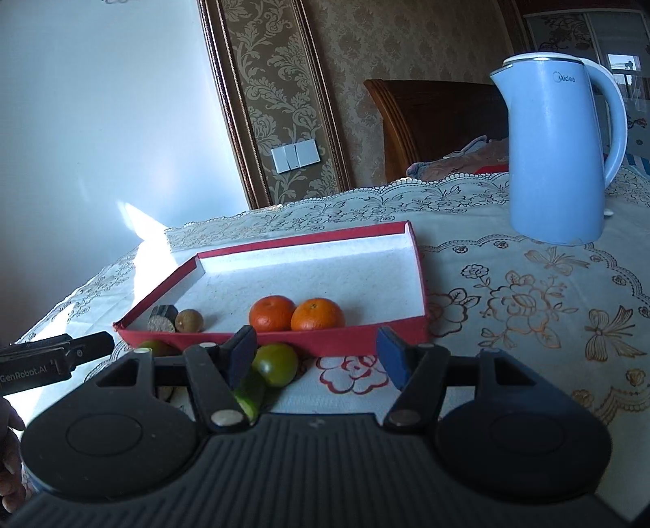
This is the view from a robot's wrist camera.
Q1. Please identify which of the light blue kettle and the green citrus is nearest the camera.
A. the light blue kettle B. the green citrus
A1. B

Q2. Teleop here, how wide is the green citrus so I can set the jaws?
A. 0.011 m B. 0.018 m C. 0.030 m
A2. C

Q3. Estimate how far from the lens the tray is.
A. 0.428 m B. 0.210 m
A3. B

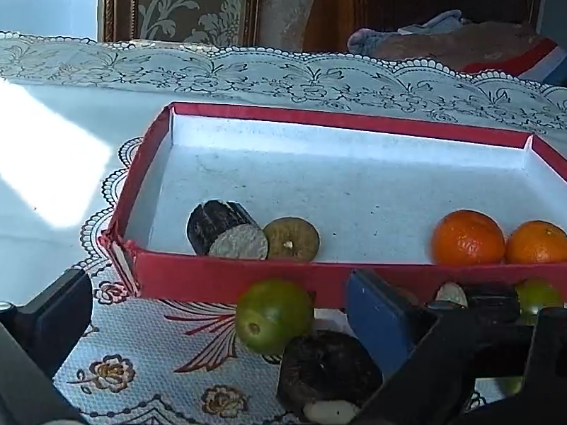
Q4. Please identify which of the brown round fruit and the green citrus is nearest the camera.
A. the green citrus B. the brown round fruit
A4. A

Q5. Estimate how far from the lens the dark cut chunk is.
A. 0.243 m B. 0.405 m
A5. A

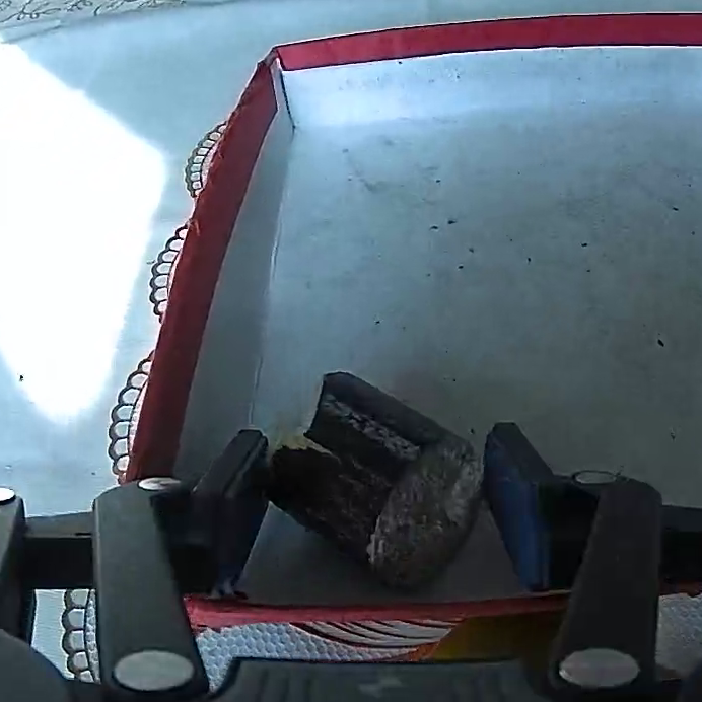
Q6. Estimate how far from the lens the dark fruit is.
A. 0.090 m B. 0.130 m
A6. B

